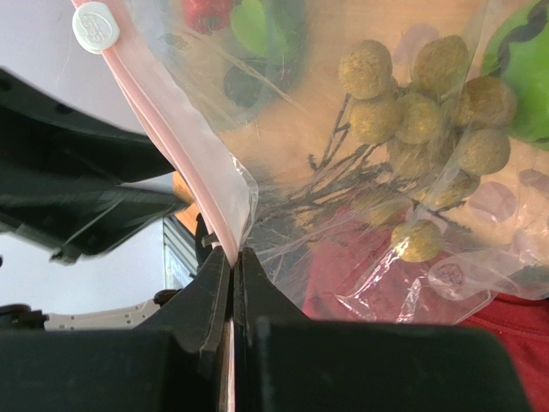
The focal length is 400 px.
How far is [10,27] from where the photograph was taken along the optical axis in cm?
64.7

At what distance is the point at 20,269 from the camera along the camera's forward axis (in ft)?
2.743

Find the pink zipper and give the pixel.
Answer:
(166, 131)

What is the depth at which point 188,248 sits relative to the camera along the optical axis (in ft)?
2.915

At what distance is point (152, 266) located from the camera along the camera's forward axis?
1043 millimetres

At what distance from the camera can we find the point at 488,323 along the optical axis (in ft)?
1.031

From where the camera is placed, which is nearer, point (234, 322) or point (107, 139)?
point (234, 322)

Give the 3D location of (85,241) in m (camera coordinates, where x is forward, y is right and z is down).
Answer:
(0.235, -0.115, 0.022)

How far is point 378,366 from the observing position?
33 millimetres

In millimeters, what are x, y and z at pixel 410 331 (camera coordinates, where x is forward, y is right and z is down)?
(35, 11, 11)

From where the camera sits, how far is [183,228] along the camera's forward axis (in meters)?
0.898

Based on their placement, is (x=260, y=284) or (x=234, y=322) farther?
(x=260, y=284)

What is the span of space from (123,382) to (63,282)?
1.018m

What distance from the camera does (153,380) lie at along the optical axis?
3.2 centimetres

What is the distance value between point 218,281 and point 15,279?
36.81 inches

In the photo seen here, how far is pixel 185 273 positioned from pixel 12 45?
0.579 metres

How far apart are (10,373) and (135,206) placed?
0.190 meters

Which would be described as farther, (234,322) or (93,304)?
(93,304)
